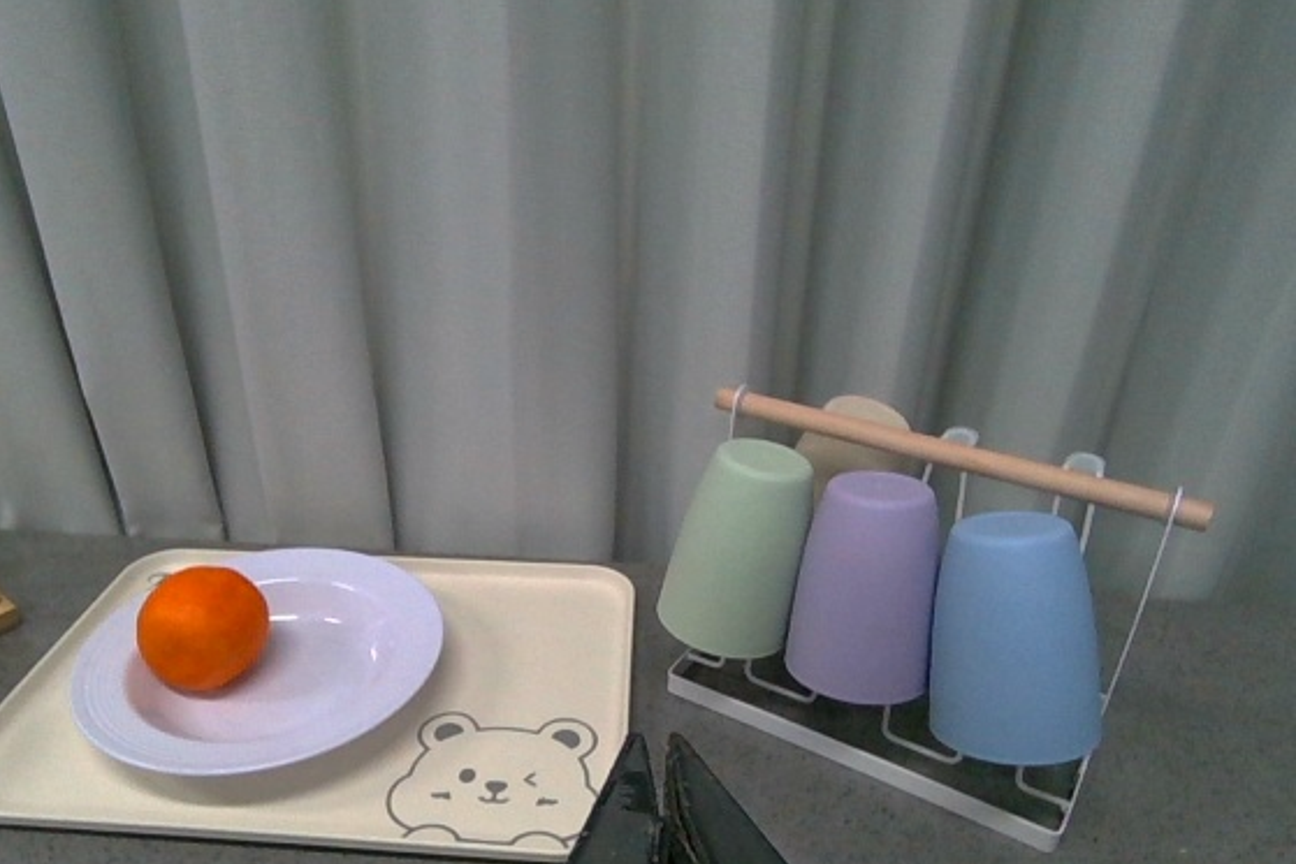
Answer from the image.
I'm about to grab the orange @ (x=207, y=619). How wide is it? Approximately 7.5 centimeters.
Quick one: depth of the orange @ (x=207, y=619)? That's 54.8 centimeters.
